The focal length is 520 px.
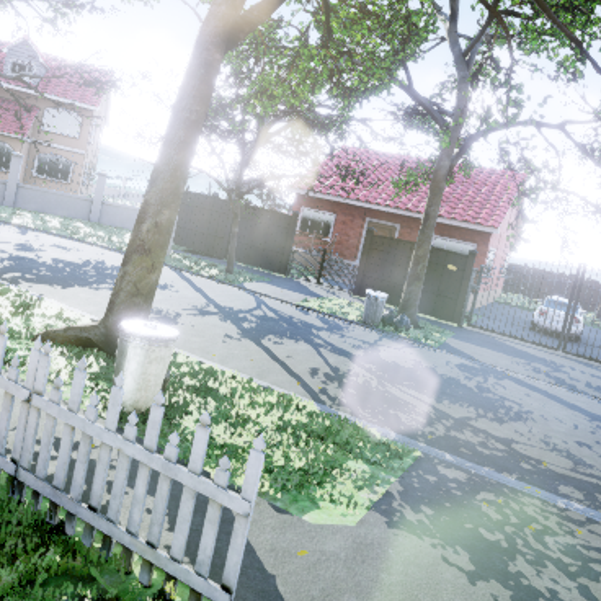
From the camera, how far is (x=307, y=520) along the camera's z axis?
4.73m

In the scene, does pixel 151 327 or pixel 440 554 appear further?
pixel 151 327

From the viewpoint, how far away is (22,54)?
32314mm

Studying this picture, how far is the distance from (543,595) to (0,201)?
2693cm

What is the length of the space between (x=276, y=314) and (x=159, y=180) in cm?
687

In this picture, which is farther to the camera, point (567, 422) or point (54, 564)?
point (567, 422)

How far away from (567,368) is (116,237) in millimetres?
17423

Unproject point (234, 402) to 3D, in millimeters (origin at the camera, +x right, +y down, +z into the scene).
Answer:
(-846, 1312, 7078)

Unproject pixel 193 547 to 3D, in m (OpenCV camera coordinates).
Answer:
(-0.77, 1.80, 4.08)

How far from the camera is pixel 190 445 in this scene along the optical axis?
5587mm

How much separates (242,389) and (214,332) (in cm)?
313

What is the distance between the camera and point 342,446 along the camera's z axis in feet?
21.4

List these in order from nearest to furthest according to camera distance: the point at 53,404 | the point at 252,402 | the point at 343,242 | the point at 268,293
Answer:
1. the point at 53,404
2. the point at 252,402
3. the point at 268,293
4. the point at 343,242

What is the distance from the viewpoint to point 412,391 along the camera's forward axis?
31.4ft

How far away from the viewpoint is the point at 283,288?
18.1 metres

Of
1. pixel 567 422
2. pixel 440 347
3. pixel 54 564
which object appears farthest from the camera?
pixel 440 347

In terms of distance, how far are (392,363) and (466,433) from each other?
11.1 feet

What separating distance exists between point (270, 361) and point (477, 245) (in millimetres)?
15871

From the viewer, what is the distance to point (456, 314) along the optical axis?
17.6 m

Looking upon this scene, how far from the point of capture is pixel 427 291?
1814 cm

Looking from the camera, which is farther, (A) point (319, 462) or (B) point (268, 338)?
(B) point (268, 338)

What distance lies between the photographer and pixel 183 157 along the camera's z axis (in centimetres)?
746

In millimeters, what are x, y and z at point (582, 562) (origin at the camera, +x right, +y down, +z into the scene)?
(2662, 2444, 4988)
